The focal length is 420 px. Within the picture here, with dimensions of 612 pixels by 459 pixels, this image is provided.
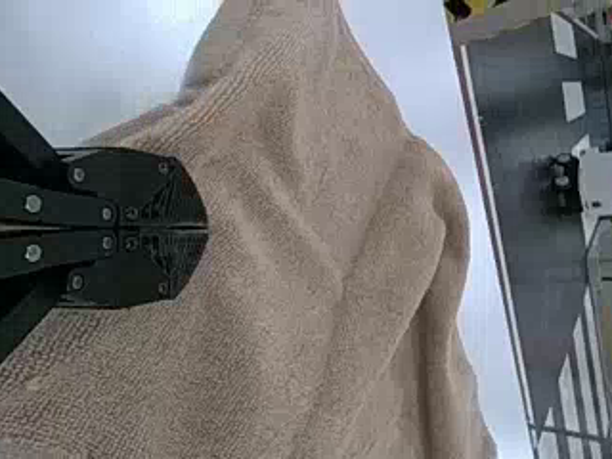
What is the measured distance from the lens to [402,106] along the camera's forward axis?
363 millimetres

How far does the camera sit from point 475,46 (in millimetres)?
2832

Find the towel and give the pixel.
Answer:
(320, 285)

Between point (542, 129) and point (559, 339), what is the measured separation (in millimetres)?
2141

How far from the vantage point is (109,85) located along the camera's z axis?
0.599 feet

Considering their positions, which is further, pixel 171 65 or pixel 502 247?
pixel 502 247

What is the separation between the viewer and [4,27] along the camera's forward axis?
0.519 feet

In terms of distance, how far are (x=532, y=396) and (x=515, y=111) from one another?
2375mm

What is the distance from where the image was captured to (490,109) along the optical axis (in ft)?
9.684

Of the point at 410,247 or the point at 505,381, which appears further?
the point at 505,381

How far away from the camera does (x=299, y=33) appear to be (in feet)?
0.801

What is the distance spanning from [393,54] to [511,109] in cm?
353.7

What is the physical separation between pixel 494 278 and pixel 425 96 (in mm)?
245

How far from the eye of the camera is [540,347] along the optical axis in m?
3.381

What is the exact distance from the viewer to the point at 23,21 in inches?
6.39

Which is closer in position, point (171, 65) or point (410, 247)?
point (171, 65)

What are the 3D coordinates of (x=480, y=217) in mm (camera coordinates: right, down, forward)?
(209, -15, 478)

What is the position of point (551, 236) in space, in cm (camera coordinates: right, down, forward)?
(252.1, 6.9, 402.4)
